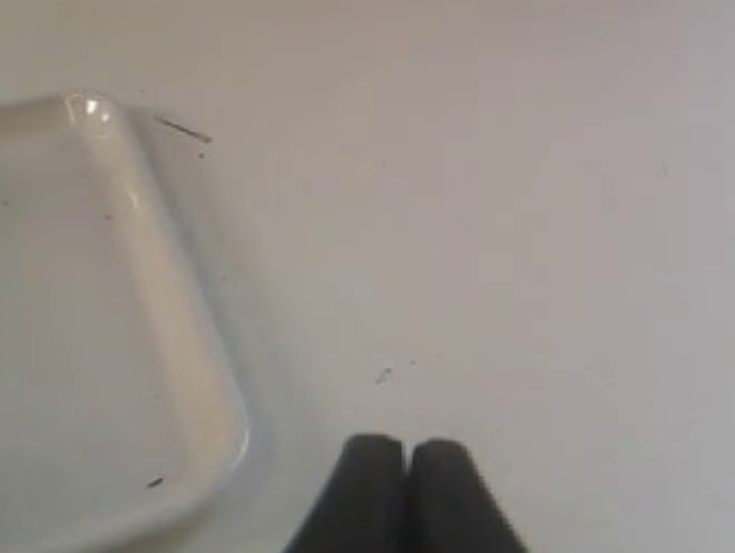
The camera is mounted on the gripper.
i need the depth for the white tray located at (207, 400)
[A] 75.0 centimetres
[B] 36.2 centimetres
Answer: B
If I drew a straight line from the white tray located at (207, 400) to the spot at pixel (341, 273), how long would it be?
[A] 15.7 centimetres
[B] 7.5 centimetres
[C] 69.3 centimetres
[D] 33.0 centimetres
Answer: B
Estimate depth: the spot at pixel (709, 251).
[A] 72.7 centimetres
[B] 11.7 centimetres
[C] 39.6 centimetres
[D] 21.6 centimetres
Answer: C
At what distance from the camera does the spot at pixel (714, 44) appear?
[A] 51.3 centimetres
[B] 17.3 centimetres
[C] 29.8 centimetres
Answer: A
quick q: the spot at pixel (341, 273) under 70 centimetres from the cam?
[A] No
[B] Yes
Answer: B
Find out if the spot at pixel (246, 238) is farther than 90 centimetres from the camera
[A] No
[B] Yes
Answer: A
